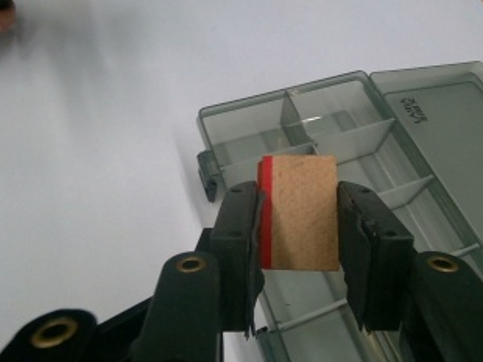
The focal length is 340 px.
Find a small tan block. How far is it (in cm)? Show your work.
Pixel: (301, 227)
Edge pixels: (298, 155), (298, 269)
Size in the image = 269 − 155 = 114 px
Physical size ≈ 3.0 cm
Depth = focal length × physical size ÷ size in the image = 340 × 3.0 ÷ 114 = 8.9 cm
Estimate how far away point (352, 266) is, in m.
0.08
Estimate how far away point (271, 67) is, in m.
0.31
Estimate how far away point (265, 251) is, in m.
0.09
